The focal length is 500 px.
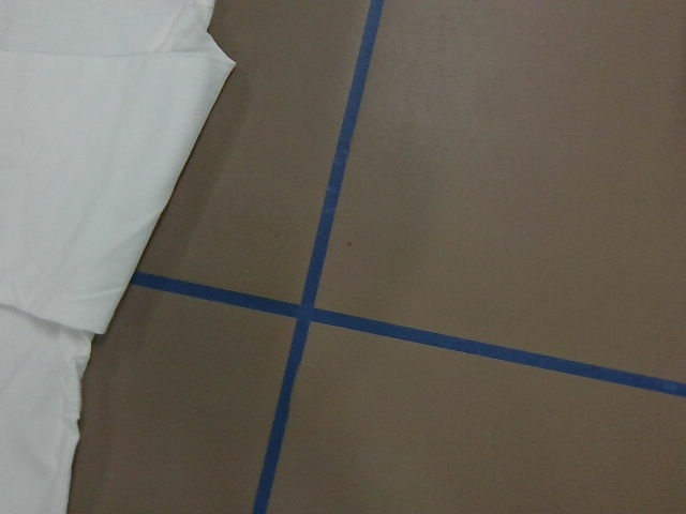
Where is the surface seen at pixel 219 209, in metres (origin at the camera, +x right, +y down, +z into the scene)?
(-0.092, -0.034, 0.366)

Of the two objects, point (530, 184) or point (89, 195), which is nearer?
point (89, 195)

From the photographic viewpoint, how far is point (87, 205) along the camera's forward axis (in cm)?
35.2

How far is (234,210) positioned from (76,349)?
14.5 cm

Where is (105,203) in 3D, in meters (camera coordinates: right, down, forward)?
(-0.169, -0.036, 0.351)

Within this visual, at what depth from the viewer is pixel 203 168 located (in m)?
0.368

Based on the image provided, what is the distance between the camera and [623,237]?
1.237ft

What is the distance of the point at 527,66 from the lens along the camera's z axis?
0.383m

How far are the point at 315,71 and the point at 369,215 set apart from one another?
11.8 cm

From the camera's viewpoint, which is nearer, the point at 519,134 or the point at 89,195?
the point at 89,195

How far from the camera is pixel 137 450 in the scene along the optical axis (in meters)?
0.351

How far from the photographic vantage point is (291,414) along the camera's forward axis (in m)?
0.358

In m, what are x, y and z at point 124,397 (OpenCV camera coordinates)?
(-0.156, 0.102, 0.353)

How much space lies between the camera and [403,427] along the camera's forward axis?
36.1 centimetres

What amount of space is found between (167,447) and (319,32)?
32.6cm

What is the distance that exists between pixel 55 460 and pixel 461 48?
1.381 ft

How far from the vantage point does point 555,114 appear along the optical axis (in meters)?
0.381

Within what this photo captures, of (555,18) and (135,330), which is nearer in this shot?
(135,330)

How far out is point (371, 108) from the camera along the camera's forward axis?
1.234ft

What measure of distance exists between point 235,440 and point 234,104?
9.73 inches

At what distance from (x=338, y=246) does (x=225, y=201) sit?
0.090m
